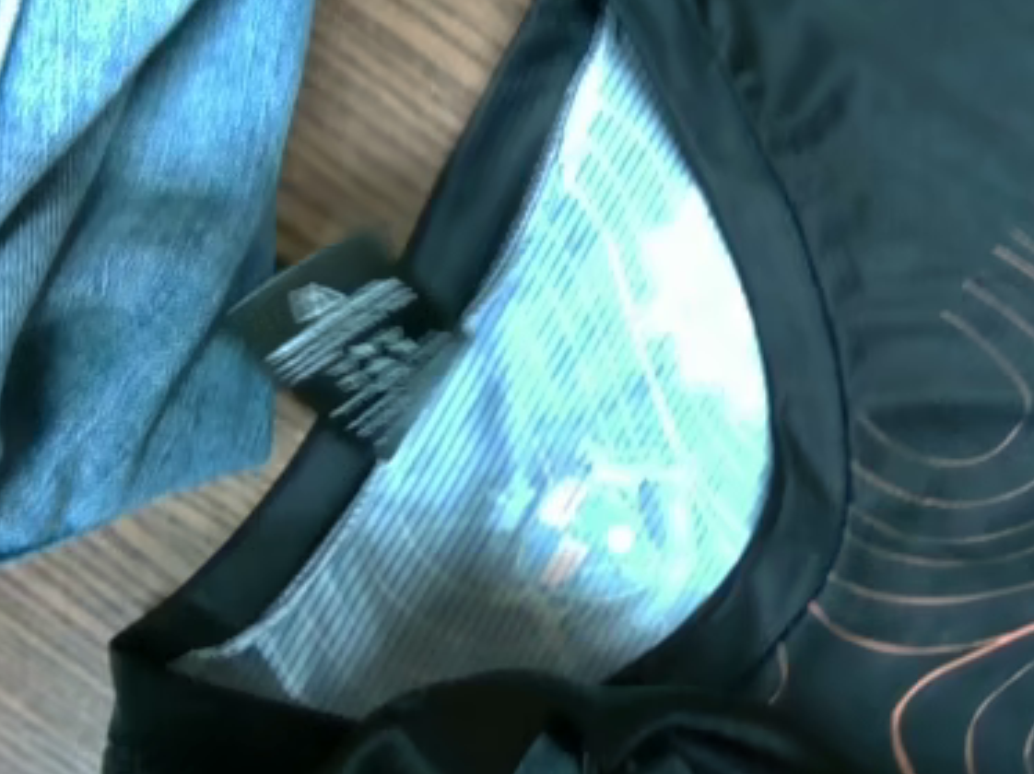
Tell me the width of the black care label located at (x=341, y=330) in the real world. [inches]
1.1 in
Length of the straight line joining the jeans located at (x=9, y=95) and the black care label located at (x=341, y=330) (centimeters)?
5.6 cm
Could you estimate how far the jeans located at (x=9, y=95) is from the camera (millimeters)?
109 mm
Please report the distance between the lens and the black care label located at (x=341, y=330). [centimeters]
15.2 cm
